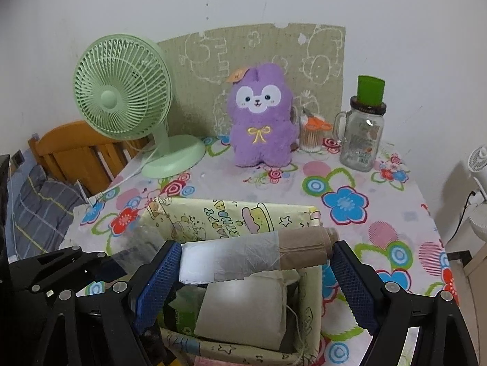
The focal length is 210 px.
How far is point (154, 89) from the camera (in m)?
0.297
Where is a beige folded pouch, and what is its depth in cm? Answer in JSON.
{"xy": [240, 315], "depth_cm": 14.3}
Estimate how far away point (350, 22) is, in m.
0.321
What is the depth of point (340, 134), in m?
0.442
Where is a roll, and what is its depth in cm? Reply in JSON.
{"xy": [254, 255], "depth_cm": 11.0}
